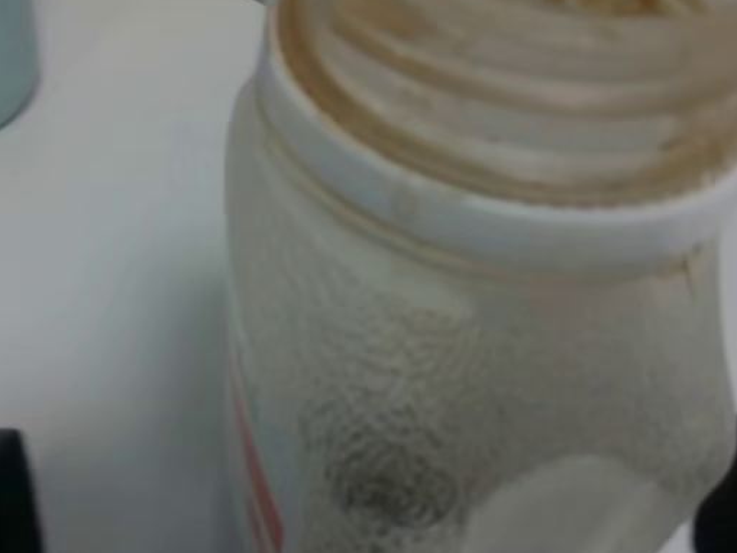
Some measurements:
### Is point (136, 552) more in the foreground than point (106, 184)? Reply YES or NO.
YES

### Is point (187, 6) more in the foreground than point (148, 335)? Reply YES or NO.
NO

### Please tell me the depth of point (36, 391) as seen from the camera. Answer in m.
0.198

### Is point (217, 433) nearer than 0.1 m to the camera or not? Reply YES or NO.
NO

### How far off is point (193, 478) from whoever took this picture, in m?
0.188

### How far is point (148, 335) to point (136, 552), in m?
0.059

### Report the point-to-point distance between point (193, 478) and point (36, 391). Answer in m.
0.043

